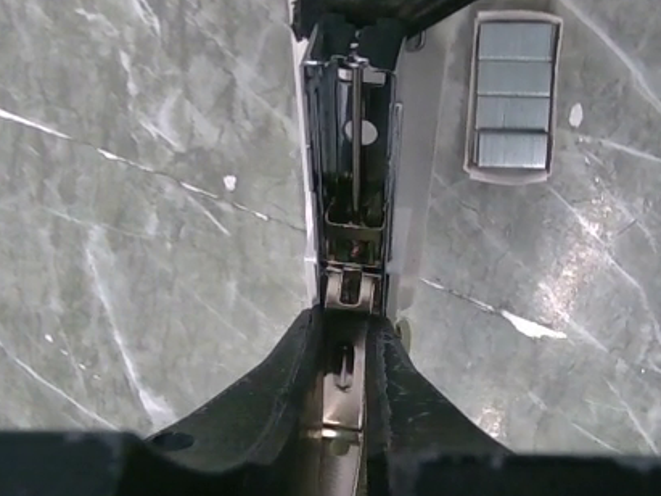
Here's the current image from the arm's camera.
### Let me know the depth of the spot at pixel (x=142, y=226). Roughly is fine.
29 cm

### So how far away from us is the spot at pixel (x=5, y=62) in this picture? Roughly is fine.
28 cm

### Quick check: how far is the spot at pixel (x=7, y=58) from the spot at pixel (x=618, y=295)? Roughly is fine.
28 cm

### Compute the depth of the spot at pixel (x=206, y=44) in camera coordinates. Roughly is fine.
26 cm

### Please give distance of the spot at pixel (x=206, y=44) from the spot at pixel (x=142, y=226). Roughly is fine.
9 cm

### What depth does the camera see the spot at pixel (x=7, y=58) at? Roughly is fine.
28 cm

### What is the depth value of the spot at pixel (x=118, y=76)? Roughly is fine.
27 cm

